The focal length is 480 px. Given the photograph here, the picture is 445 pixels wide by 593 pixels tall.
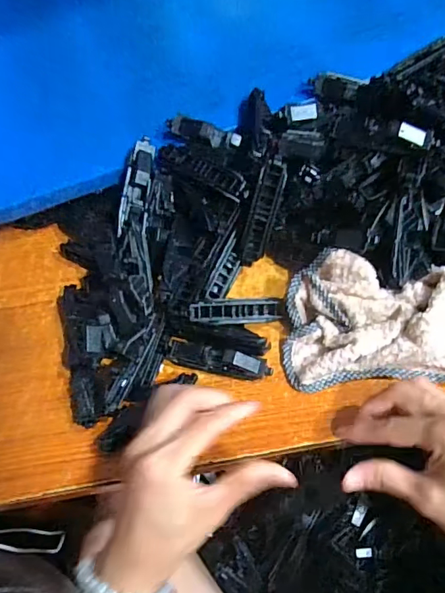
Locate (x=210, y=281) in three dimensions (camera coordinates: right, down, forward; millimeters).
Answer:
(-9, -11, 390)

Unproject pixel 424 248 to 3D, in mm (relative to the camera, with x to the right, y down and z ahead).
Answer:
(154, -36, 361)

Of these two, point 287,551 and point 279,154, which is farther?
point 287,551

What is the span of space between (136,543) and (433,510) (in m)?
0.17

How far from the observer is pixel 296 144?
0.39 m

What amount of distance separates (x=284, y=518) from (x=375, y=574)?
0.434 feet

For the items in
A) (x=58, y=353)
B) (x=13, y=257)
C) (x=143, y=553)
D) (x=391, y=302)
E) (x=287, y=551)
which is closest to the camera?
(x=143, y=553)

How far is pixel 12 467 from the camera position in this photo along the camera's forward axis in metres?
0.36

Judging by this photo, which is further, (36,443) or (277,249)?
(277,249)

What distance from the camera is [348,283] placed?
1.165ft

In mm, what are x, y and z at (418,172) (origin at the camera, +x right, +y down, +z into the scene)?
(149, -93, 364)

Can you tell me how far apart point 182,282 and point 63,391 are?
4.85 inches

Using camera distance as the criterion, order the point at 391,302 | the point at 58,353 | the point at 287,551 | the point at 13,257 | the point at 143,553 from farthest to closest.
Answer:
the point at 287,551 > the point at 13,257 > the point at 58,353 > the point at 391,302 > the point at 143,553

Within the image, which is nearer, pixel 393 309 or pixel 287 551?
pixel 393 309

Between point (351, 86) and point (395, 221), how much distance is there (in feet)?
0.42

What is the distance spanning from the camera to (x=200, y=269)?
0.39m

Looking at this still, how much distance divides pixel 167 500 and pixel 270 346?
149mm

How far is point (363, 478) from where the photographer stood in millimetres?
281

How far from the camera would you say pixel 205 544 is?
1.946 feet

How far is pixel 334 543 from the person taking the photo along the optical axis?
57.3 cm

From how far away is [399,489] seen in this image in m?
0.27

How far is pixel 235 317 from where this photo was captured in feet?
1.23

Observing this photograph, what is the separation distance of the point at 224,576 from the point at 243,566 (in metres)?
0.03
